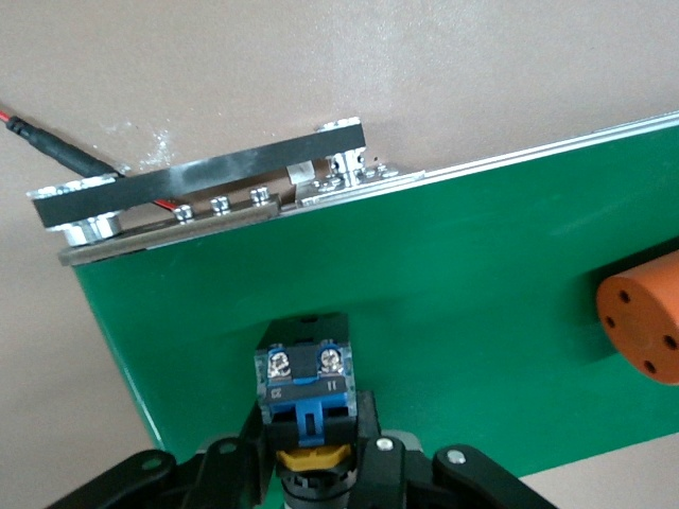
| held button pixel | (302, 387) |
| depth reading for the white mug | not in view |
